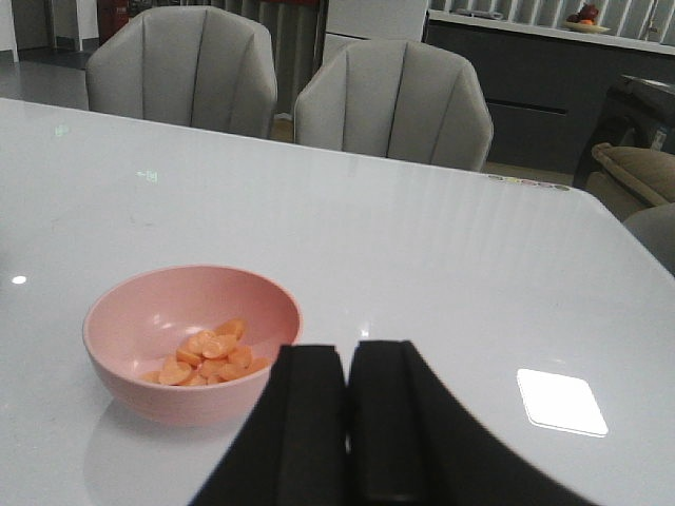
farther-by the spot at pixel (x=615, y=122) vs the spot at pixel (x=616, y=152) ... 32 cm.
farther target (the spot at pixel (x=599, y=392), the spot at pixel (x=458, y=166)) ... The spot at pixel (x=458, y=166).
depth at the spot at pixel (x=64, y=170) ... 68 cm.
the spot at pixel (x=572, y=448) depth from viewpoint ... 36 cm.
